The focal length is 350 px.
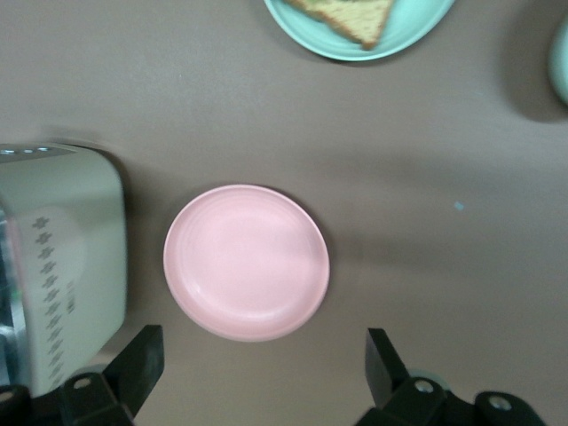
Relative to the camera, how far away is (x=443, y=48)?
35.5cm

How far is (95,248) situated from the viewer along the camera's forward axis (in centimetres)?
36.7

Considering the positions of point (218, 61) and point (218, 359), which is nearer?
point (218, 61)

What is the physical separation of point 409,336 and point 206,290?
269mm

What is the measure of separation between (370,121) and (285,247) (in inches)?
6.93

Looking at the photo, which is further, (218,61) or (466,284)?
(466,284)

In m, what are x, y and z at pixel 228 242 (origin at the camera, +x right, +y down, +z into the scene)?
(-0.072, 0.032, 0.426)

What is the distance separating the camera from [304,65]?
369mm

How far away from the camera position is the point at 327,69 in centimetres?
36.9

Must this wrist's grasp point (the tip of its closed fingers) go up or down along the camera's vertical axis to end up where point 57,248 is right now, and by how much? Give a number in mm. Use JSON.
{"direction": "up", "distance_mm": 33}

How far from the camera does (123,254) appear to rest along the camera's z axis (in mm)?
426

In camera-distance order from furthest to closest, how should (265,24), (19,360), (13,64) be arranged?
(13,64) → (265,24) → (19,360)

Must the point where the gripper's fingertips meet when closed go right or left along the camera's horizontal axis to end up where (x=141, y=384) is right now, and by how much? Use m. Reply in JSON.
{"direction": "left", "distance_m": 0.044}

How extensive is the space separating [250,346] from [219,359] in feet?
0.164

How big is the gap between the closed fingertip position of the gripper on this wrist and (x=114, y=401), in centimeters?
8.2

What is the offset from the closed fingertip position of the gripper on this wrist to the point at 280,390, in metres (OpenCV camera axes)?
(0.001, 0.182, 0.315)

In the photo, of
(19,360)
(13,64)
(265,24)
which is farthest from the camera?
(13,64)

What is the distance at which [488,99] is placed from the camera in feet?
1.196

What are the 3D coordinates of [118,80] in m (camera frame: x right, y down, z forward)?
(-0.191, -0.155, 0.387)

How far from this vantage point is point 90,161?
1.211 feet

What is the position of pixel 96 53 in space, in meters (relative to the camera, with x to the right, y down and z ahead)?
(-0.213, -0.182, 0.381)

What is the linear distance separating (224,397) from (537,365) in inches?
16.51

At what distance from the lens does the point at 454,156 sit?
1.255ft

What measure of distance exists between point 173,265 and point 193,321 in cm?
9.0

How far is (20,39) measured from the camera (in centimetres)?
38.3

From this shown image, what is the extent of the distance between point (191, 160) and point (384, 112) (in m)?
0.227

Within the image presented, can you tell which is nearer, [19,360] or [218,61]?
[19,360]
